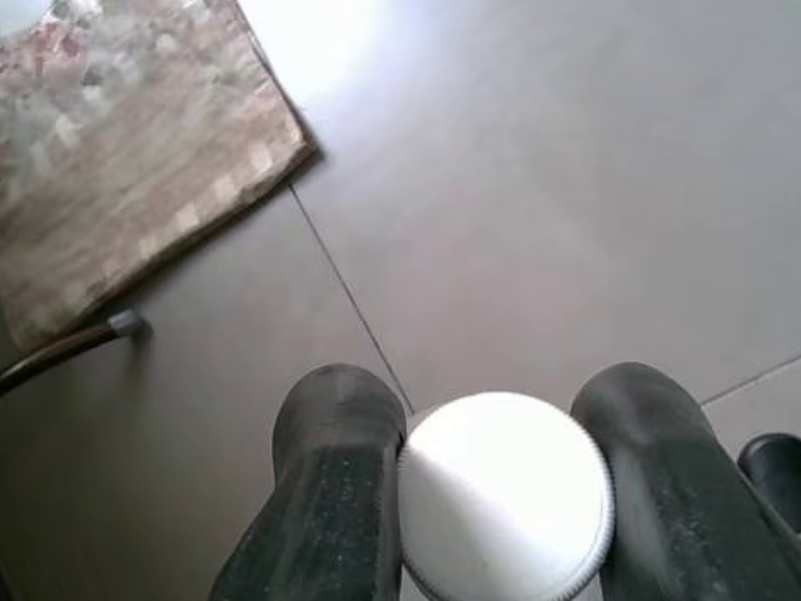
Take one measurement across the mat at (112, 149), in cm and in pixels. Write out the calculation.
Physical size ≈ 30.0 cm
Opposite edges: (28, 28), (181, 248)
Size in pixels = √((181 − 28)² + (248 − 28)²) = 268 px
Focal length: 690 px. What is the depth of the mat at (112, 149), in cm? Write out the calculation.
Distance = focal length × physical size ÷ size in pixels = 690 × 30.0 ÷ 268 = 77.2 cm
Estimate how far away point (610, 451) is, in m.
0.085
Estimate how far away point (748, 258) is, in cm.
59.6
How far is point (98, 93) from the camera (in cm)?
72.9
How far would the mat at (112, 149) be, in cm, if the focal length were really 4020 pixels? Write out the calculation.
Distance = focal length × physical size ÷ size in pixels = 4020 × 30.0 ÷ 268 = 450.0 cm
